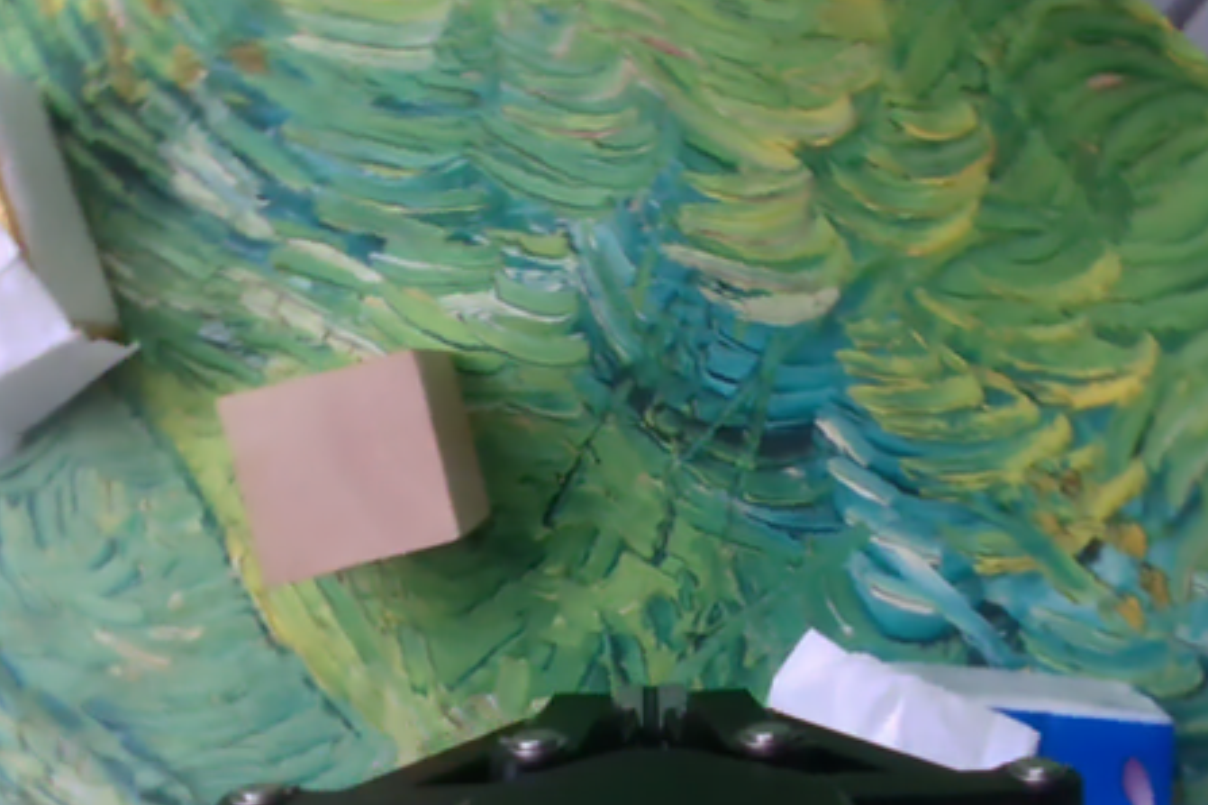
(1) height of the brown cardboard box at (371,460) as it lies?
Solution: roughly 6.0 centimeters
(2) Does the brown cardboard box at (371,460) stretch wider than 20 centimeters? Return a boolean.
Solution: false
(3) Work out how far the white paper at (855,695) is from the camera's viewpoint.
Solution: roughly 37.7 centimeters
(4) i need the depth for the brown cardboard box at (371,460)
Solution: roughly 36.1 centimeters
